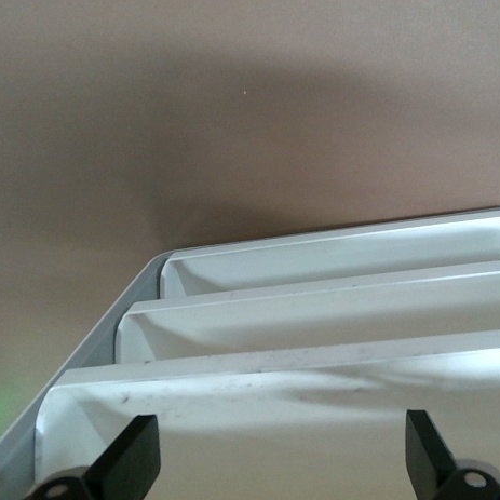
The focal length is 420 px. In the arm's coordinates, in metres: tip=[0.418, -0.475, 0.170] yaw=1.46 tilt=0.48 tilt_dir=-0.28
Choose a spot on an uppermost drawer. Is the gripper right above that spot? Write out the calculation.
Uppermost drawer: at (339, 394)
Where the gripper would land: (289, 389)
Gap right in the picture ~ 0.021 m
Gap up in the picture ~ -0.002 m
Picture right, in the arm's axes = (cos(yaw), sin(yaw)) = (cos(1.46), sin(1.46)) = (0.111, 0.994)
Picture up, in the arm's axes = (-sin(yaw), cos(yaw)) = (-0.994, 0.111)
Move = gap right * picture right + gap up * picture up = 0.021 * (0.111, 0.994) + (-0.002) * (-0.994, 0.111) = (0.004, 0.021) m
New position = tip + move = (0.418, -0.475) + (0.004, 0.021) = (0.422, -0.454) m
Length of the move = sqrt(0.004**2 + 0.021**2) = 0.021 m
Lined up (within 0.02 m)? 0.021 >= 0.02, so no
